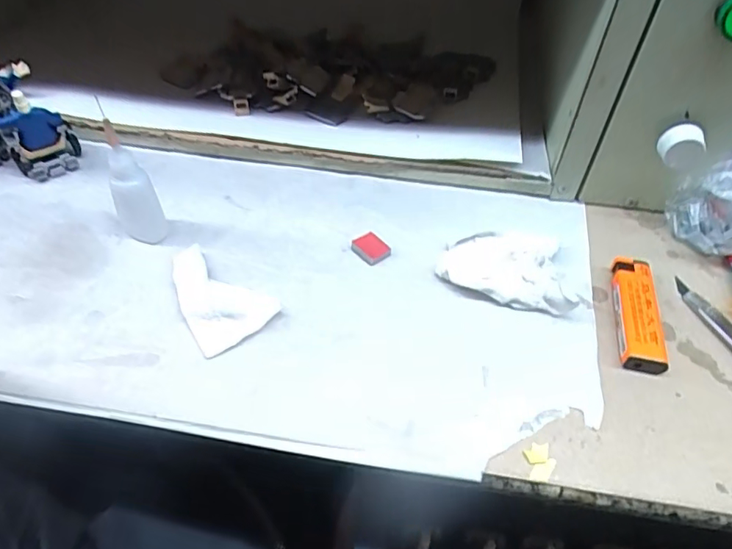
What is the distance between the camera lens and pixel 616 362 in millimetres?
307

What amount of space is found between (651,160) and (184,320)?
0.327 m

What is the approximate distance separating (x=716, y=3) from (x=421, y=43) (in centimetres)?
26.1

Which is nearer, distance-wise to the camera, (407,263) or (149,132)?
(407,263)

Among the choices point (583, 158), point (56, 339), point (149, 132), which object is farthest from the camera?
point (149, 132)

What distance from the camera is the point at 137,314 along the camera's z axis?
323 mm

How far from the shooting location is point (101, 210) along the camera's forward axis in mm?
384

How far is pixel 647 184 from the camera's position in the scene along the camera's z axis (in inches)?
15.04

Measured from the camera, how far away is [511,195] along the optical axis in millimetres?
406

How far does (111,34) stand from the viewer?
516mm

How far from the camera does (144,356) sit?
0.302 metres

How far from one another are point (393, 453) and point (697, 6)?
0.294 m

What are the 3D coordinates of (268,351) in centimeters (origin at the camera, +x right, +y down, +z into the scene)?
(-5.6, 4.4, 30.5)

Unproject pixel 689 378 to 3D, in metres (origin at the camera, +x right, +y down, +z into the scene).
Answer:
(0.184, 0.059, 0.304)

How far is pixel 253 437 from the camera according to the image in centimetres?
27.1

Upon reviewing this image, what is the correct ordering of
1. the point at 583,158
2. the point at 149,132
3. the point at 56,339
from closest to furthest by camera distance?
the point at 56,339, the point at 583,158, the point at 149,132

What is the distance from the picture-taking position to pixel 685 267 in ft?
1.185

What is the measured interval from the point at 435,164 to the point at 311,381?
7.80 inches

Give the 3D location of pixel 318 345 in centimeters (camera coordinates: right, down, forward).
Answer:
(-2.8, 4.2, 31.1)

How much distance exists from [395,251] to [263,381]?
0.129 metres

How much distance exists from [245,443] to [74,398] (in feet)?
0.318

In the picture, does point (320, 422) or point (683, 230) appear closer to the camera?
point (320, 422)

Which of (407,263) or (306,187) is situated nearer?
(407,263)
